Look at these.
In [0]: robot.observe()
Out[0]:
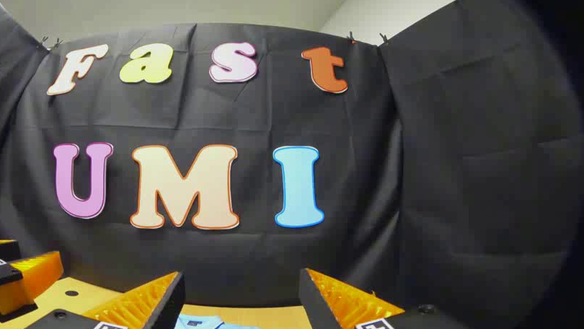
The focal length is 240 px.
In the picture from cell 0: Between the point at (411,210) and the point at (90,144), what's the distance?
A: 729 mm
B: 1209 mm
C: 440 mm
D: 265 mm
B
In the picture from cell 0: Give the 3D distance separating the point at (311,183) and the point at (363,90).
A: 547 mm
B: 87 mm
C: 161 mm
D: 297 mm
A
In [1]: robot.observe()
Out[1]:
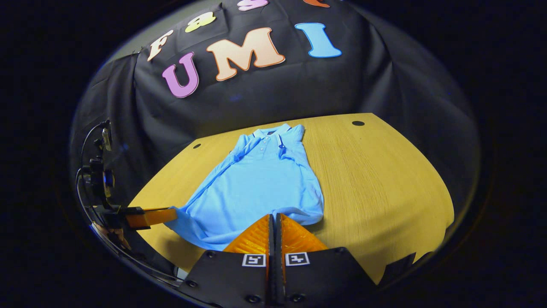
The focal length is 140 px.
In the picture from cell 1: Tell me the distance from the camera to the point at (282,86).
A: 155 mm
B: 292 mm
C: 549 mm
C
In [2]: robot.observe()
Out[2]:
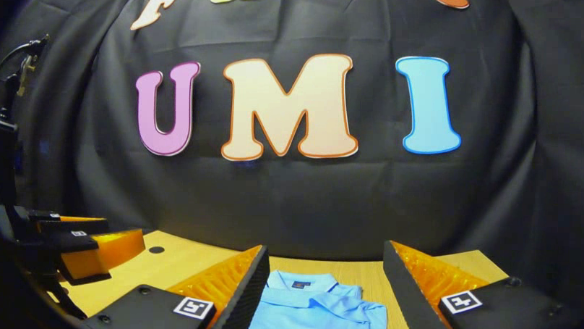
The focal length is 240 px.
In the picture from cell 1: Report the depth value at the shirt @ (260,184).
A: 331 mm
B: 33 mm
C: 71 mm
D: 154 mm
A
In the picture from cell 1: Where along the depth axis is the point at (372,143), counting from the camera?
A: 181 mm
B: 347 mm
B
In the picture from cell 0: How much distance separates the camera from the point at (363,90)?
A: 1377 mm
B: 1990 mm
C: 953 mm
C
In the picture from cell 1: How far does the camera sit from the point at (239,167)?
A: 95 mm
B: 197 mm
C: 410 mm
C
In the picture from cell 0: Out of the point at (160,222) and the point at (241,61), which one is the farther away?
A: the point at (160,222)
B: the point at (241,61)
B
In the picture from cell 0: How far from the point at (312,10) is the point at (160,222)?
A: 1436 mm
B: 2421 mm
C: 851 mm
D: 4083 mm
B
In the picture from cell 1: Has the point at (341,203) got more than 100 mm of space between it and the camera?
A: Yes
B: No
A
